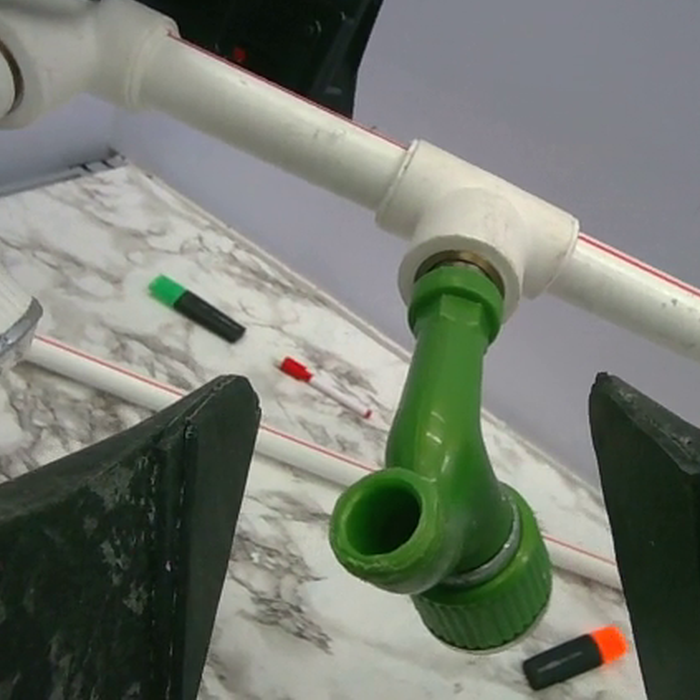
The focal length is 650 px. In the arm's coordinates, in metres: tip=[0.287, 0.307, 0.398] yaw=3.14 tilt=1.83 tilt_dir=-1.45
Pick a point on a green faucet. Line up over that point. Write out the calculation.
Green faucet: pixel (431, 530)
Where the gripper would land: (414, 402)
Offset right in the image: about 0.005 m
Offset up in the image: about -0.034 m
Image right, in the arm's axes = (cos(yaw), sin(yaw)) = (cos(3.14), sin(3.14)) = (-1.000, 0.002)
Image up, in the arm's axes = (-sin(yaw), cos(yaw)) = (-0.002, -1.000)
Move = offset right * image right + offset up * image up = 0.005 * (-1.000, 0.002) + (-0.034) * (-0.002, -1.000) = (-0.005, 0.034) m
New position = tip + move = (0.287, 0.307) + (-0.005, 0.034) = (0.282, 0.341) m
Length of the move = sqrt((-0.005)^2 + 0.034^2) = 0.034 m
Lined up before moving (within 0.02 m)? 0.034 >= 0.02, so no
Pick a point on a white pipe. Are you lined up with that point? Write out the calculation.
White pipe: pixel (239, 108)
Where the gripper would land: (414, 402)
Offset right in the image: about -0.070 m
Offset up in the image: about 0.096 m
Image right, in the arm's axes = (cos(yaw), sin(yaw)) = (cos(3.14), sin(3.14)) = (-1.000, 0.002)
Image up, in the arm's axes = (-sin(yaw), cos(yaw)) = (-0.002, -1.000)
Move = offset right * image right + offset up * image up = -0.070 * (-1.000, 0.002) + 0.096 * (-0.002, -1.000) = (0.070, -0.096) m
New position = tip + move = (0.287, 0.307) + (0.070, -0.096) = (0.357, 0.211) m
Length of the move = sqrt(0.070^2 + (-0.096)^2) = 0.119 m
Lined up (within 0.02 m)? 0.119 >= 0.02, so no
